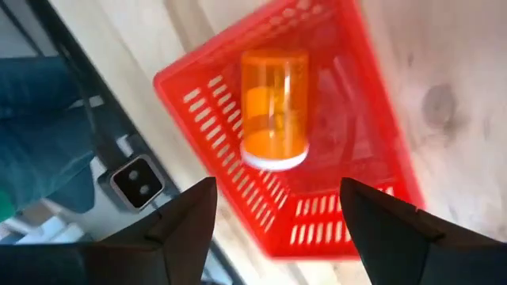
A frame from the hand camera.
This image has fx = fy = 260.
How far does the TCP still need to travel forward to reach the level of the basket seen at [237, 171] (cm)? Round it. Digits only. 7
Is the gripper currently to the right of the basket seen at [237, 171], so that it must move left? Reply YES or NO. YES
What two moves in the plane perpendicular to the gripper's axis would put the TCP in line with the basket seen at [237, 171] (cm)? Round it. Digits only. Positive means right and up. (-2, -3)
